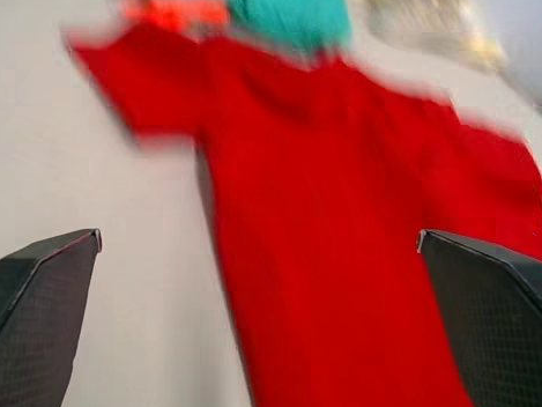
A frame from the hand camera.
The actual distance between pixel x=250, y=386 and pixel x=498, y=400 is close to 0.108 metres.
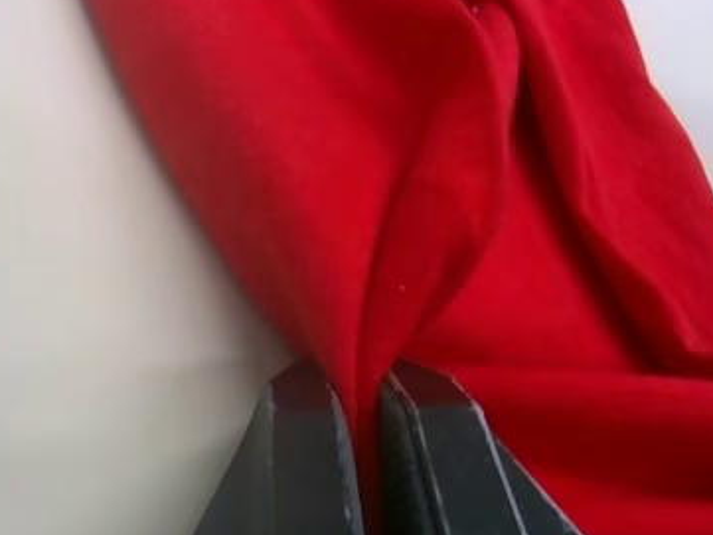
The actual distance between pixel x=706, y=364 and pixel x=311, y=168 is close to 0.069 metres.
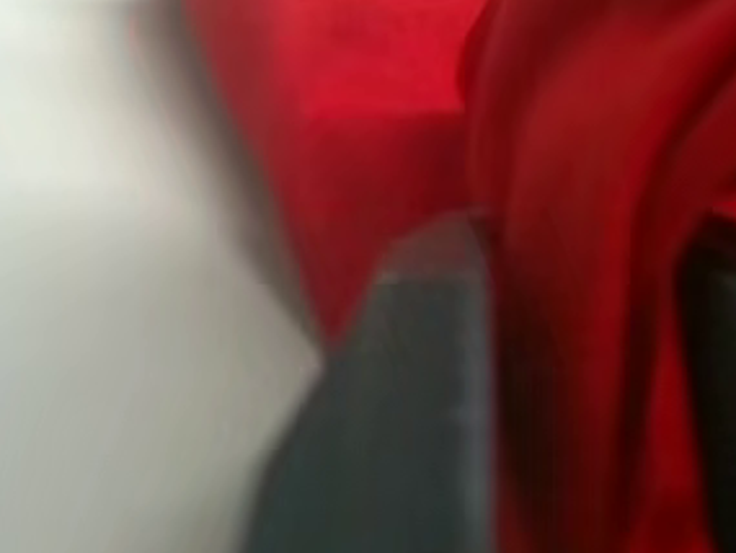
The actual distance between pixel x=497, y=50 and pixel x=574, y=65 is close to 0.017 metres.
